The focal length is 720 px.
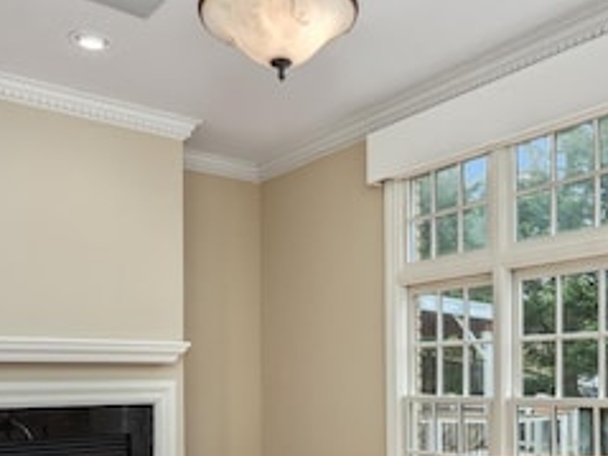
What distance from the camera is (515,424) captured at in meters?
3.34

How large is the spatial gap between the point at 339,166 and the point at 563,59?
172cm

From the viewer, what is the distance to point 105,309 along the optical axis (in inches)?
161

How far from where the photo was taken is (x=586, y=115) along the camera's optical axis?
3101 mm

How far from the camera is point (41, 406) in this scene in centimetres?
379

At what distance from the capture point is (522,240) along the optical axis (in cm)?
344

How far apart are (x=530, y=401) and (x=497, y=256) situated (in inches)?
28.8

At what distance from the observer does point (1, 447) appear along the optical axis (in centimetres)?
365

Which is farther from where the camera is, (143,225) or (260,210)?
(260,210)

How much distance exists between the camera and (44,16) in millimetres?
3328

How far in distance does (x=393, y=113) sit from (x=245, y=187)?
1503 mm

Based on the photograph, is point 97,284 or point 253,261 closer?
point 97,284

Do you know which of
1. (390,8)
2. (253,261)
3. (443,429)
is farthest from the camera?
(253,261)

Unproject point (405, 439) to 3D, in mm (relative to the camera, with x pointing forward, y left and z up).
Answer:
(3883, -578, -1196)

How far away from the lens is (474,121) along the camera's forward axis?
3600 millimetres

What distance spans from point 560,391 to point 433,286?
96 centimetres

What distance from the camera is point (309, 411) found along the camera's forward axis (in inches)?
181

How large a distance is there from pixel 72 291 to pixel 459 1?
2.47 meters

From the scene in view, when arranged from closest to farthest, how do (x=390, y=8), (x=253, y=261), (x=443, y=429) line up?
(x=390, y=8)
(x=443, y=429)
(x=253, y=261)

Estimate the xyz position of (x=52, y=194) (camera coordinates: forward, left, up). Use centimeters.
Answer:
(402, 134, 15)

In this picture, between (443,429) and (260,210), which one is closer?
(443,429)

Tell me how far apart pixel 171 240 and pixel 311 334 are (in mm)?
1080

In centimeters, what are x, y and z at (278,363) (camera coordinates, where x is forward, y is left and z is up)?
(493, 17, -95)
